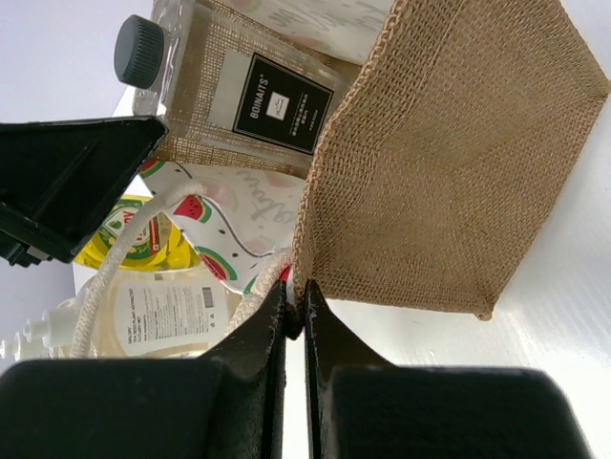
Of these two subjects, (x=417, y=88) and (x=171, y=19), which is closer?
(x=417, y=88)

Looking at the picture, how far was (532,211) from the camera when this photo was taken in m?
0.196

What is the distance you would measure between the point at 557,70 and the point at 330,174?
113 millimetres

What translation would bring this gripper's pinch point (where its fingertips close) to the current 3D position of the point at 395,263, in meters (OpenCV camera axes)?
(0.044, -0.007, 0.017)

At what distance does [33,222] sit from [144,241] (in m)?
0.260

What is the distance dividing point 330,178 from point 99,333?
27.5 cm

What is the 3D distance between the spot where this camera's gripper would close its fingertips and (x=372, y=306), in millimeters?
157

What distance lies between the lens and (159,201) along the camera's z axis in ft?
0.731

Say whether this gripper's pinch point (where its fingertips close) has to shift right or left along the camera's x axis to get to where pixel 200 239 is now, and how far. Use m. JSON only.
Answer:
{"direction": "left", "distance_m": 0.055}

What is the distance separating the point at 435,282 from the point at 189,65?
0.566 feet

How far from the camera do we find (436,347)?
0.833ft

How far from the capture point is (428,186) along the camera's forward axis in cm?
15.6

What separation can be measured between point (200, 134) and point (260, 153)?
0.149ft

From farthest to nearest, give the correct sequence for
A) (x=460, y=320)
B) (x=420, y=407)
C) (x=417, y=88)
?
(x=460, y=320) > (x=417, y=88) > (x=420, y=407)

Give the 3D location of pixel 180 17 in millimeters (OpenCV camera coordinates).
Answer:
(-65, -112, 193)

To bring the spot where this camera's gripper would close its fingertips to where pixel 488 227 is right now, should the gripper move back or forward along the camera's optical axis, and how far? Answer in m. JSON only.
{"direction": "forward", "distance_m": 0.038}

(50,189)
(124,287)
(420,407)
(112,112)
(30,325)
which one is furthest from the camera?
(112,112)

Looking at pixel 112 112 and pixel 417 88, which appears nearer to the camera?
pixel 417 88

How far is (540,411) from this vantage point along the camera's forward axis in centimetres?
3.3

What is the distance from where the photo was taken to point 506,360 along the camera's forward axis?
22.3cm

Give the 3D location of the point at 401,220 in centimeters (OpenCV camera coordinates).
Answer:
(4.0, -0.5, 15.7)

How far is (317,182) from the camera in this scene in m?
0.126

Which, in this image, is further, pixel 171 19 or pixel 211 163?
pixel 211 163

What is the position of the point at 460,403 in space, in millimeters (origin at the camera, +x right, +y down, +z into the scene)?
(14, 15, 32)

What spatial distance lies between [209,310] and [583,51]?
0.348m

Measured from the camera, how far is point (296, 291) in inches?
5.14

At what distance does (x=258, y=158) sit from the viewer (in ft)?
0.851
